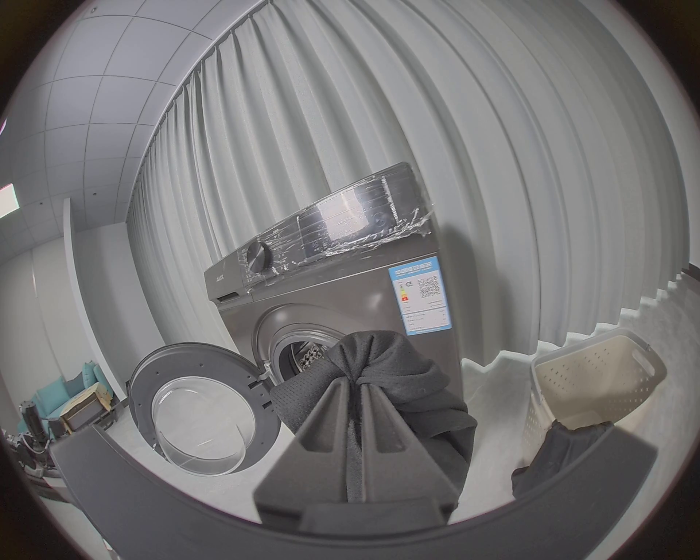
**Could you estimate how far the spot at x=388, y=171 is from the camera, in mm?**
about 228 mm

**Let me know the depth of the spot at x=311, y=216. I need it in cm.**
about 28.7 cm

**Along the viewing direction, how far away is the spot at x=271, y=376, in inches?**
about 19.4 in

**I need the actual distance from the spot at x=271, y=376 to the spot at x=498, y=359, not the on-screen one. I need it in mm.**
about 1042 mm

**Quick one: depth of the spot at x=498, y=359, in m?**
about 0.778 m

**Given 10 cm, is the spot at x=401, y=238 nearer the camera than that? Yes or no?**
no

